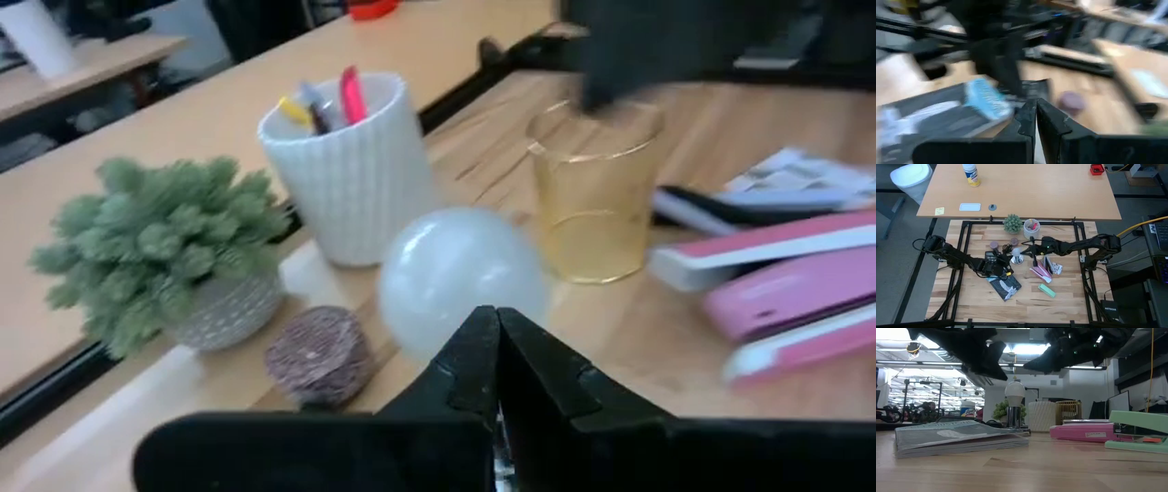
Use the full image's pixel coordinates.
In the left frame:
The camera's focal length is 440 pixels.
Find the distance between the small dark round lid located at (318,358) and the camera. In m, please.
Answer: 0.261 meters
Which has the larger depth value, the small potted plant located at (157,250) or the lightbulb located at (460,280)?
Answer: the small potted plant
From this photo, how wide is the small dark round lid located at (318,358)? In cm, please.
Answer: 5.8 centimeters
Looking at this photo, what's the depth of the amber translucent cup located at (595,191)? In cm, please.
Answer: 27.0 centimeters
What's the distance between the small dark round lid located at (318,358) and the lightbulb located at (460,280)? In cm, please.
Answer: 15.1 centimeters
